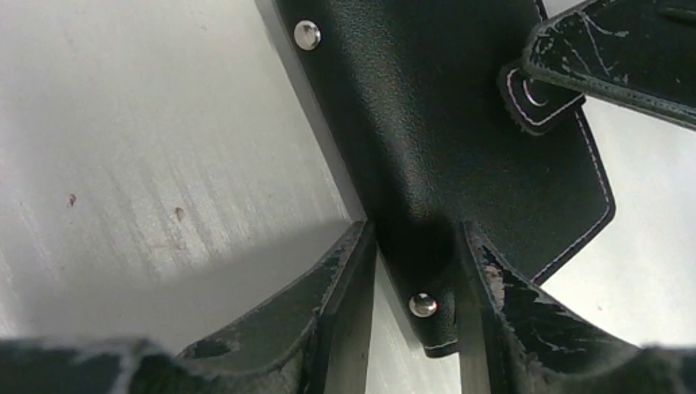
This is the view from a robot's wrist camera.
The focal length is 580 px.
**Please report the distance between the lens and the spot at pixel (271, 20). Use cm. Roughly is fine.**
around 15 cm

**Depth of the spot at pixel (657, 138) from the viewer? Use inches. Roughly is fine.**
around 9 in

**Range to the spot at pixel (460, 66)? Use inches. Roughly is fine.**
around 6 in

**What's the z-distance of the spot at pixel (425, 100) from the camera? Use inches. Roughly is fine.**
around 6 in

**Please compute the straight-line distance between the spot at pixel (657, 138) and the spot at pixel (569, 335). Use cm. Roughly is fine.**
around 18 cm

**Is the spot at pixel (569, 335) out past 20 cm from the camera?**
no

